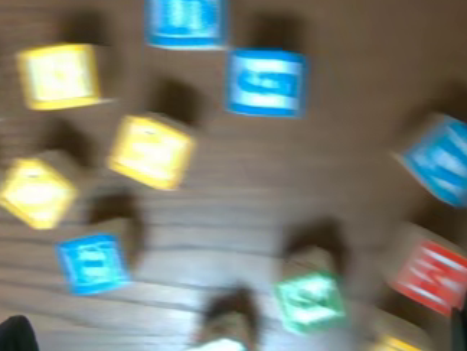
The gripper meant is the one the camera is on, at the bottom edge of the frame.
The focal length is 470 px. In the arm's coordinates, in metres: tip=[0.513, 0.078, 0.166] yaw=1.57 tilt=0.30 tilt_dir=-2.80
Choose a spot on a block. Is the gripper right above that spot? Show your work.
Block: pixel (267, 75)
Spot straight below the gripper: (265, 189)
Offset right in the picture ≈ 0.002 m
Offset up in the picture ≈ 0.061 m
Picture right, in the arm's axes = (cos(yaw), sin(yaw)) = (cos(1.57), sin(1.57)) = (0.001, 1.000)
Picture up, in the arm's axes = (-sin(yaw), cos(yaw)) = (-1.000, 0.001)
Move = offset right * picture right + offset up * picture up = 0.002 * (0.001, 1.000) + 0.061 * (-1.000, 0.001) = (-0.061, 0.002) m
Target = tip + move = (0.513, 0.078) + (-0.061, 0.002) = (0.452, 0.080) m
Length of the move = sqrt((-0.061)^2 + 0.002^2) = 0.061 m
Lined up (within 0.02 m)? 0.061 >= 0.02, so no
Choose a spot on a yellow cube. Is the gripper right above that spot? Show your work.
Yellow cube: pixel (58, 68)
Spot straight below the gripper: (265, 189)
Offset right in the picture ≈ -0.103 m
Offset up in the picture ≈ 0.064 m
Picture right, in the arm's axes = (cos(yaw), sin(yaw)) = (cos(1.57), sin(1.57)) = (0.001, 1.000)
Picture up, in the arm's axes = (-sin(yaw), cos(yaw)) = (-1.000, 0.001)
Move = offset right * picture right + offset up * picture up = -0.103 * (0.001, 1.000) + 0.064 * (-1.000, 0.001) = (-0.064, -0.103) m
Target = tip + move = (0.513, 0.078) + (-0.064, -0.103) = (0.449, -0.025) m
Length of the move = sqrt((-0.064)^2 + (-0.103)^2) = 0.121 m
Lined up (within 0.02 m)? 0.121 >= 0.02, so no
